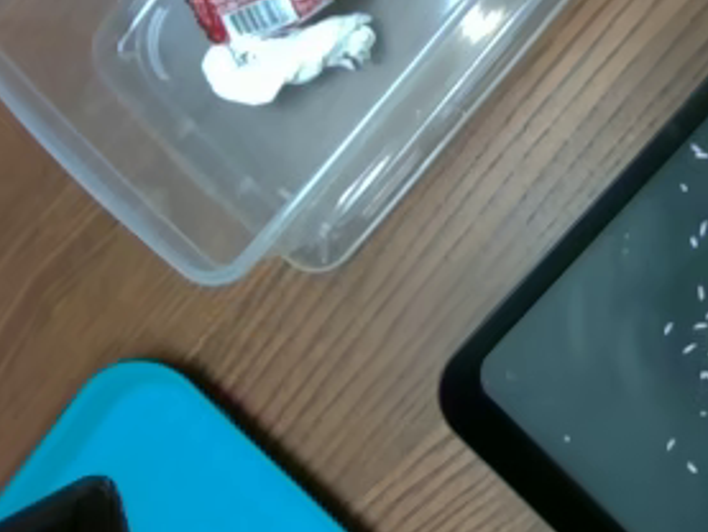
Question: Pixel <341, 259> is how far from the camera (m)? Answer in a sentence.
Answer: From where the picture was taken, pixel <341, 259> is about 0.449 meters away.

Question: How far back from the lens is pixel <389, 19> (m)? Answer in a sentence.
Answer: Pixel <389, 19> sits 0.425 meters from the camera.

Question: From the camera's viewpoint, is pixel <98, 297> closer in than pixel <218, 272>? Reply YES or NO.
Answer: NO

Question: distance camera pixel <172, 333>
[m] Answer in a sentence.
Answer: The range from the camera to pixel <172, 333> is 0.494 meters.

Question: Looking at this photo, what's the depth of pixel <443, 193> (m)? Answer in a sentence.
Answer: Seen from the camera, pixel <443, 193> lies at a depth of 0.427 meters.

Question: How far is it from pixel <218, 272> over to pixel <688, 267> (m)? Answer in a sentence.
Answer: The straight-line distance between pixel <218, 272> and pixel <688, 267> is 0.215 meters.

